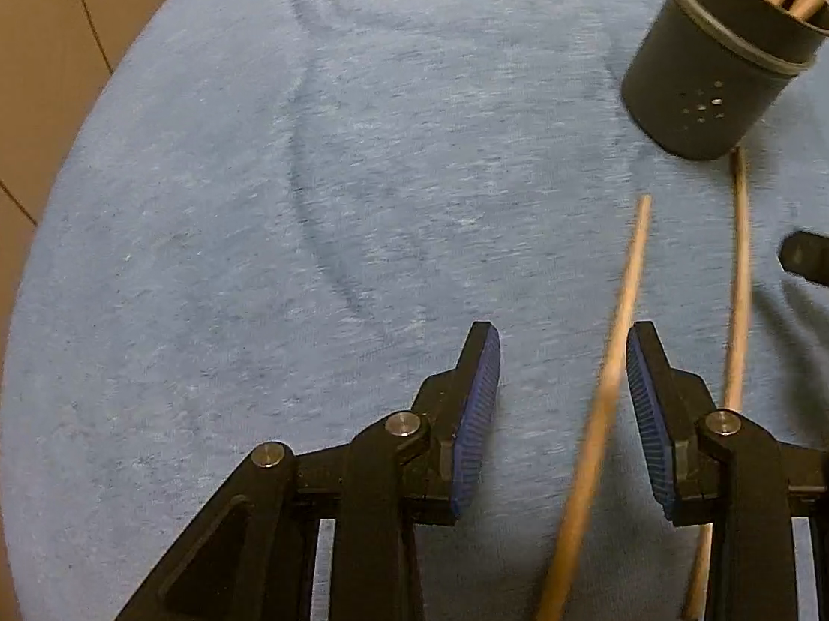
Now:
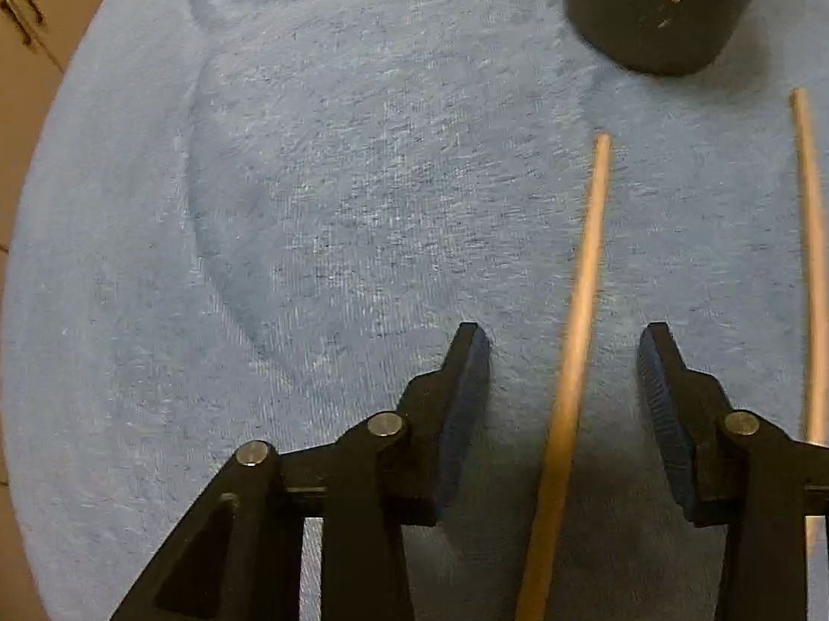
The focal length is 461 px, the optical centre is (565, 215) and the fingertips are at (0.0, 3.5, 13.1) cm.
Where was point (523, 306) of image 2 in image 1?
[579, 310]
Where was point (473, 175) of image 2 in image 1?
[549, 206]
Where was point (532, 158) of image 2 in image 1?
[593, 202]
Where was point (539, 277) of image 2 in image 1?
[593, 290]
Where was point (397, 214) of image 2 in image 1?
[489, 223]
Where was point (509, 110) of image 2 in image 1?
[576, 163]
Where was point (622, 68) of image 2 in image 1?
[660, 148]
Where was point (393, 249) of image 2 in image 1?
[485, 249]
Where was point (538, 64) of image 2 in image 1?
[599, 133]
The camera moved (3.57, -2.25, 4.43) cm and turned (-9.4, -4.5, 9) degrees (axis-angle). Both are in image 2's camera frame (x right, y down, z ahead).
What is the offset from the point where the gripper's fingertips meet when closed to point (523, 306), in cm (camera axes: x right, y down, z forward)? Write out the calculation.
Match in image 1: (579, 310)
Lens distortion: small
With the camera's turn undone = (579, 310) rotated by (9.4, 4.5, -9) degrees = (623, 228)
Parallax in x = 623 - 523 = 100 px
Pixels from centre = 623 - 565 = 58 px
Depth = (focal length * move right - pixels from centre * move ahead) / parallax = (461 * 3.57 - 58 * 4.43) / 100 = (1645.77 - 256.94) / 100 = 1388.83 / 100 = 13.9 cm
Right of the camera = (x - centre x) * depth / focal length = (523 - 565) * 13.9 / 461 = -1.3 cm
Down from the camera = (y - centre y) * depth / focal length = (306 - 215) * 13.9 / 461 = 2.7 cm
Offset = (right, down, depth) - fingertips = (-1.3, 2.7, 13.9) - (0.0, 3.5, 13.1) = (-1.3, -0.8, 0.8) cm
Between the fingers? maybe
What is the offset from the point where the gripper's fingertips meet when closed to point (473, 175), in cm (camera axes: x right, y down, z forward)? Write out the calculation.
Match in image 1: (549, 206)
Lens distortion: small
With the camera's turn undone = (549, 206) rotated by (9.4, 4.5, -9) degrees = (578, 129)
Parallax in x = 578 - 473 = 105 px
Pixels from centre = 578 - 565 = 13 px
Depth = (focal length * move right - pixels from centre * move ahead) / parallax = (461 * 3.57 - 13 * 4.43) / 105 = (1645.77 - 57.59) / 105 = 1588.18 / 105 = 15.1 cm
Right of the camera = (x - centre x) * depth / focal length = (473 - 565) * 15.1 / 461 = -3.0 cm
Down from the camera = (y - centre y) * depth / focal length = (175 - 215) * 15.1 / 461 = -1.3 cm
Offset = (right, down, depth) - fingertips = (-3.0, -1.3, 15.1) - (0.0, 3.5, 13.1) = (-3.0, -4.8, 2.0) cm
Between the fingers? no
